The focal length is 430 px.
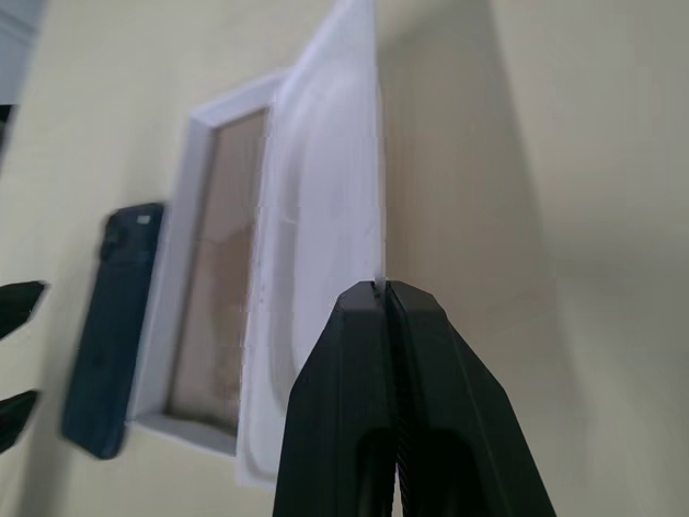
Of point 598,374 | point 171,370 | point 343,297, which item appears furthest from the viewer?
point 171,370

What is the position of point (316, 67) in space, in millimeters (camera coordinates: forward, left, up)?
(171, 11, 76)

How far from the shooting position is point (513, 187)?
137mm

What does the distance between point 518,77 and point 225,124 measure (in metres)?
0.167

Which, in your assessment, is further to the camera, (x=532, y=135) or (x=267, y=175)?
(x=267, y=175)

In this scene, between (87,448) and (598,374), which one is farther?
(87,448)

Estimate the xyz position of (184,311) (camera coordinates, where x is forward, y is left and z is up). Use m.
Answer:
(0.237, 0.088, -0.029)

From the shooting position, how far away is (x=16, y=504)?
0.313 metres

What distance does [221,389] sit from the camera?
0.204 m

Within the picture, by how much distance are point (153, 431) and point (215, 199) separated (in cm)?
12.4

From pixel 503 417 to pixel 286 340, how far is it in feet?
0.334

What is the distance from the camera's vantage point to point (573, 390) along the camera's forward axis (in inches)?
4.47

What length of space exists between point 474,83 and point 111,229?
25.4 cm

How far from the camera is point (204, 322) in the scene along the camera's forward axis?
0.224 m

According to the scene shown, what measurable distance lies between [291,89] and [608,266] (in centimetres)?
13.9

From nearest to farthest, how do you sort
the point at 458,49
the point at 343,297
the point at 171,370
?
the point at 343,297
the point at 458,49
the point at 171,370

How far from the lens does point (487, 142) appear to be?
0.146 metres

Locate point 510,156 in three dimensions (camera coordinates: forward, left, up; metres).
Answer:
(0.140, -0.054, 0.033)

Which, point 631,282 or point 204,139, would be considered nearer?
point 631,282

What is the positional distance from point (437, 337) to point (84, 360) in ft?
0.917

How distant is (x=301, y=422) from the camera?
60 mm

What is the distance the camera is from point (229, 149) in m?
0.243

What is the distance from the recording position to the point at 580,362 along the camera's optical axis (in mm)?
114
